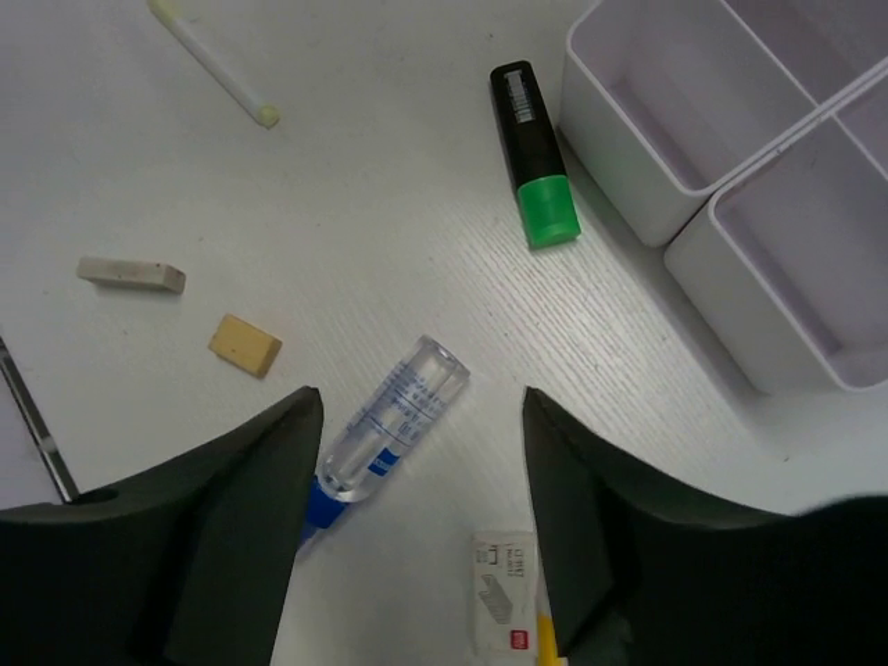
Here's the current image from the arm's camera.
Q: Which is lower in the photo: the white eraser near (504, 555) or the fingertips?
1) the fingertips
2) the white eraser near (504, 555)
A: 2) the white eraser near (504, 555)
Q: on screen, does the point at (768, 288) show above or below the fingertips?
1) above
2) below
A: 1) above
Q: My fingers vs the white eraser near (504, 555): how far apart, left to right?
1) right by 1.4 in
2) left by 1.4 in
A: 1) right by 1.4 in
